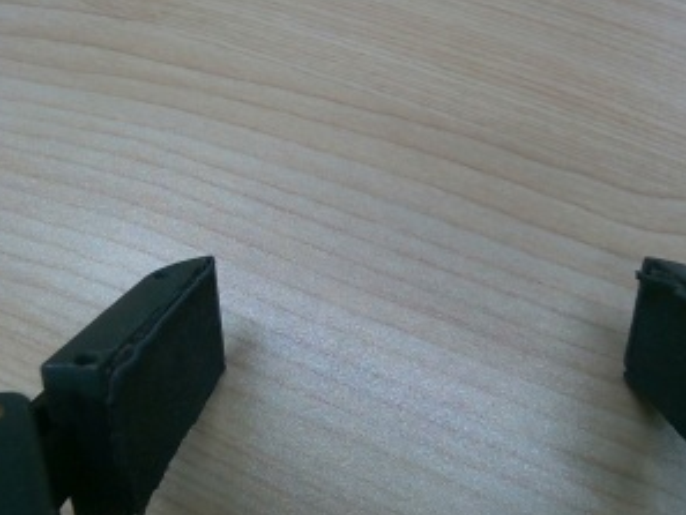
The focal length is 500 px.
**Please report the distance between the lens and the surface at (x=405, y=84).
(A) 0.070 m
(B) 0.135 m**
(B) 0.135 m

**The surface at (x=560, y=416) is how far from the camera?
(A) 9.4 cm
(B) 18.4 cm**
(A) 9.4 cm

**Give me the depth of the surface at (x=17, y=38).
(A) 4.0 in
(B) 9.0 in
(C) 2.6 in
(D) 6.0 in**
(D) 6.0 in

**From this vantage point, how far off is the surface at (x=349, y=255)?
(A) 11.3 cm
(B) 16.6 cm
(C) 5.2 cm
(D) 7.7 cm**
(A) 11.3 cm

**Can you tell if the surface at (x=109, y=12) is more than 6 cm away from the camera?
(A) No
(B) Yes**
(B) Yes

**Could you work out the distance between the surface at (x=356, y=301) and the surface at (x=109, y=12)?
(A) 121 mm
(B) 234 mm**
(A) 121 mm

